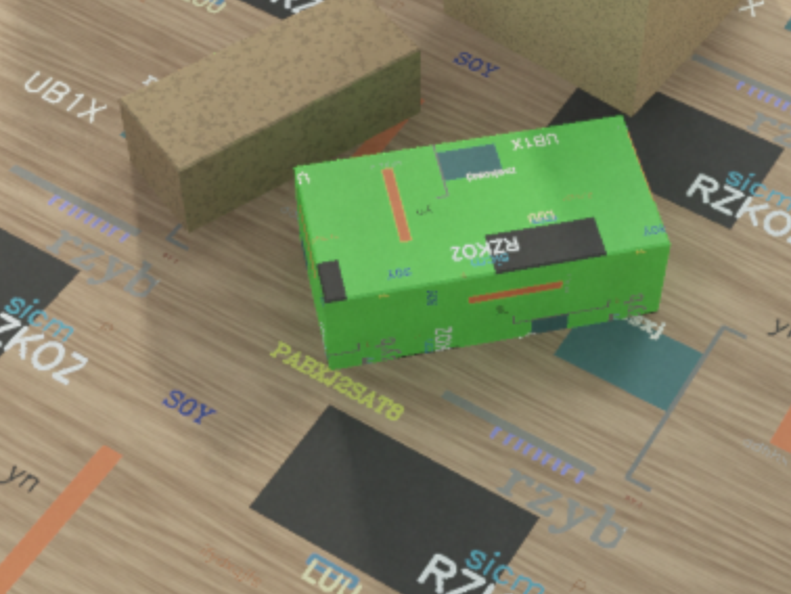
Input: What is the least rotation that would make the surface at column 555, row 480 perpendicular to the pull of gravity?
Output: 0 degrees
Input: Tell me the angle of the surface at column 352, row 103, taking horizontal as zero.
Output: 90 degrees
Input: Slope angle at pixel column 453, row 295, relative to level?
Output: 90 degrees
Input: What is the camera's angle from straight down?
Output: 36 degrees
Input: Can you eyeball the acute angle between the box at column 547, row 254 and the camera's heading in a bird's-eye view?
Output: 79 degrees
